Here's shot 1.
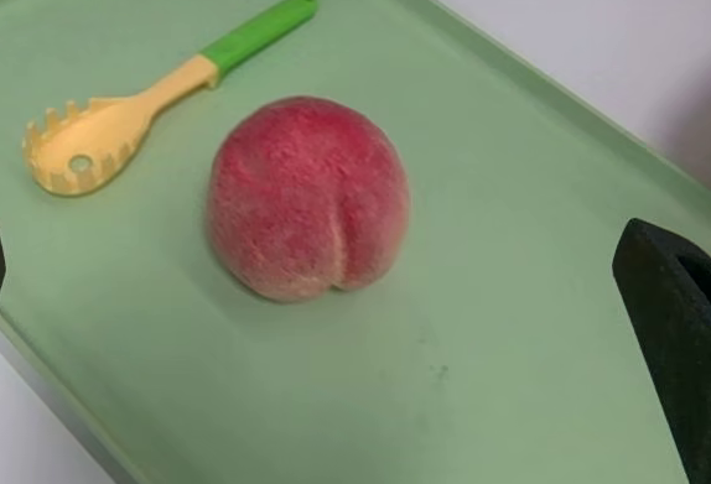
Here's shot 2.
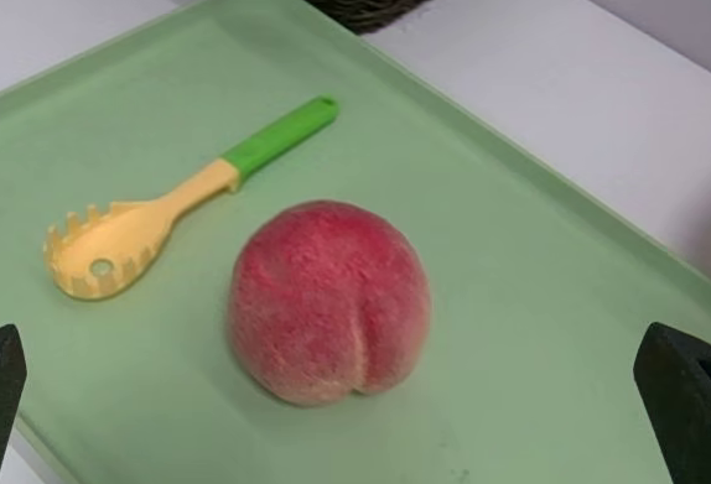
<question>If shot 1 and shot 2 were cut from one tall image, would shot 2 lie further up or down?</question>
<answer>Up</answer>
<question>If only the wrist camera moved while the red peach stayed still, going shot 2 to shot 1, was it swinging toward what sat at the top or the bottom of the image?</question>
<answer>The bottom</answer>
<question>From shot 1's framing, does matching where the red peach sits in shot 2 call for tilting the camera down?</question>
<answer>No</answer>
